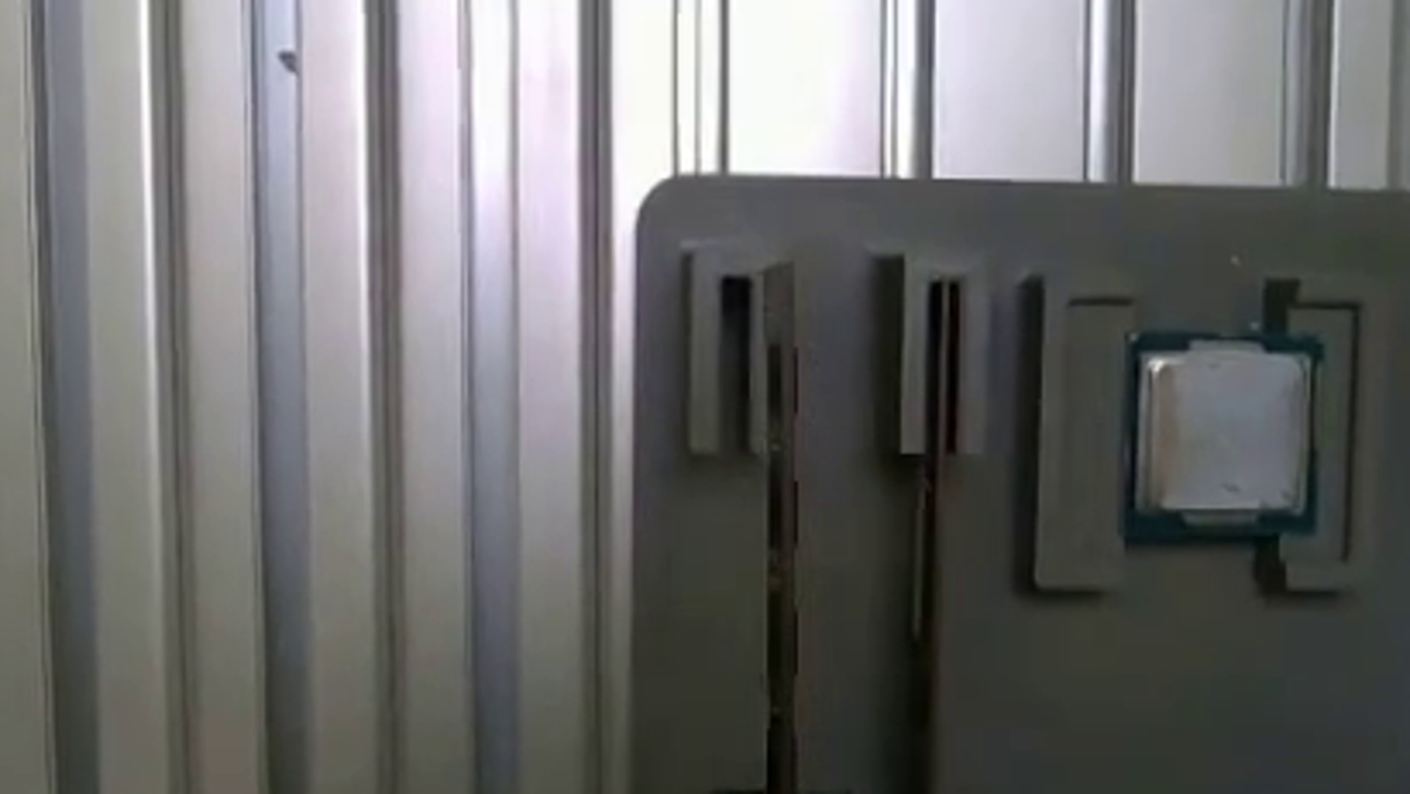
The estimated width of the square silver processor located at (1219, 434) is 32 mm.
